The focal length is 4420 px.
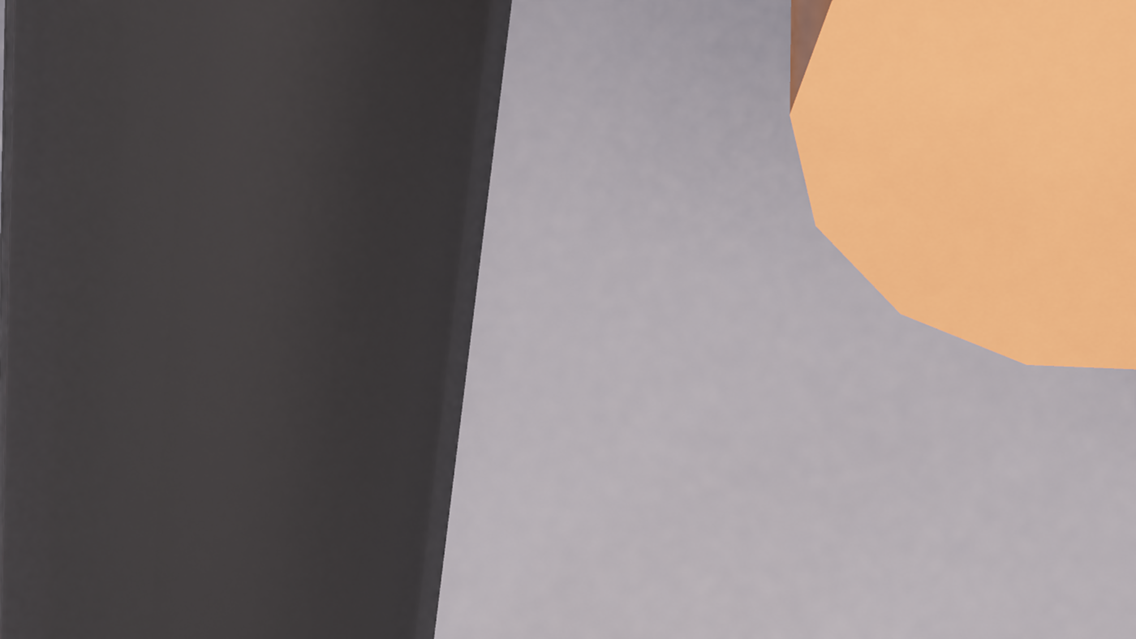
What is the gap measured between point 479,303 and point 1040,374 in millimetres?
164

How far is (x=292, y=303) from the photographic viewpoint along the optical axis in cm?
71.6

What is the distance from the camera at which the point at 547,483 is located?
1233mm

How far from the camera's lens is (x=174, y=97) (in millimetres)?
686

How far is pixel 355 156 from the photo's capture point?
69.8 cm

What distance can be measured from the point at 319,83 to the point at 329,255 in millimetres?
38

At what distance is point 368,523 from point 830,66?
5.07 inches

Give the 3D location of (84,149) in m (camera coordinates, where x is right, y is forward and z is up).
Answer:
(-0.077, 0.703, 0.027)

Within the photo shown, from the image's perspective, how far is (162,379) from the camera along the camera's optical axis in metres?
0.727

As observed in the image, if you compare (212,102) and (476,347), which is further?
(476,347)

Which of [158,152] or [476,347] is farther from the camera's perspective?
[476,347]

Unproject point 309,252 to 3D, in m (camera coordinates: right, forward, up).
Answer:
(-0.041, 0.709, 0.011)

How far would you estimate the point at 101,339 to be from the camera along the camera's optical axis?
729 mm

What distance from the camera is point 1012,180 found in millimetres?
704

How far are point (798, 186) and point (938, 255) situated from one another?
61.1cm

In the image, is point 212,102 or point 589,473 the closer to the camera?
point 212,102

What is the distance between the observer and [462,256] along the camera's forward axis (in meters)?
0.740

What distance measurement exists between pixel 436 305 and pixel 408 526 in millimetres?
53

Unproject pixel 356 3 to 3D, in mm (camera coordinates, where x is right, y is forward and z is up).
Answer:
(-32, 676, 48)

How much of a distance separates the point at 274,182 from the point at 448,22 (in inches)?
1.48

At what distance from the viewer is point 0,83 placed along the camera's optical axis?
1351 mm
